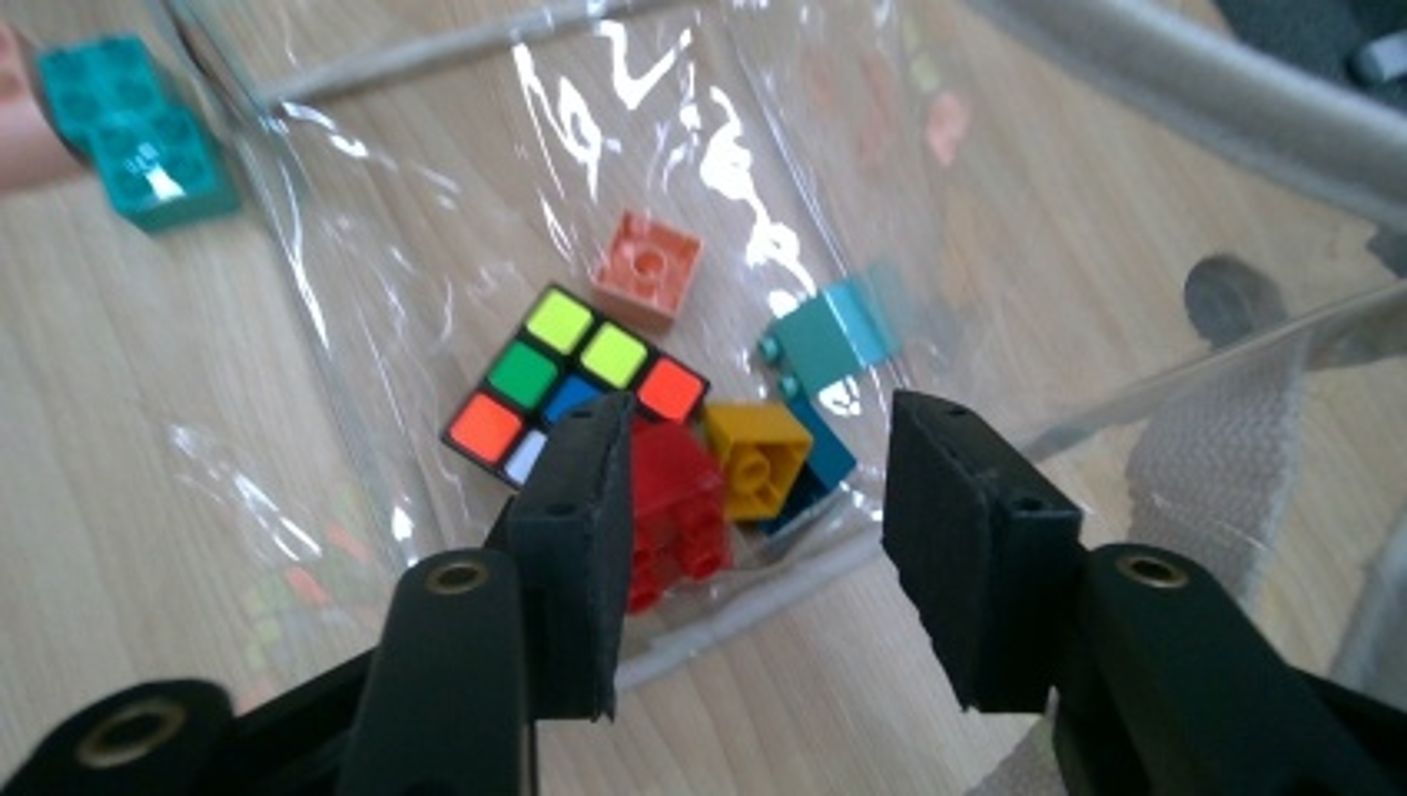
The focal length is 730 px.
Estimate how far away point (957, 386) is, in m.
0.28
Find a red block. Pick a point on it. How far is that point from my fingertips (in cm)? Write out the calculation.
Where the fingertips would meet: at (759, 440), depth: about 11.2 cm
Red block: at (675, 509), depth: about 17.6 cm
Ahead = object depth - fingertip depth = 17.6 - 11.2 = 6.4 cm
Right of the fingertips: about -1.5 cm
Down from the fingertips: about 2.0 cm
Straight-line distance = sqrt(ahead^2 + right^2 + down^2) = sqrt(6.4^2 + (-1.5)^2 + 2.0^2) = 6.9 cm
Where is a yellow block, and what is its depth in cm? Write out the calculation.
Location: (758, 456)
Opposite edges: (756, 402), (756, 519)
Size in the image = 519 - 402 = 117 px
Actual size: about 3.6 cm
Depth = focal length * actual size / size in the image = 730 * 3.6 / 117 = 22.5 cm
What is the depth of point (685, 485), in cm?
17.7
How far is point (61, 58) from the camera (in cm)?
23.7
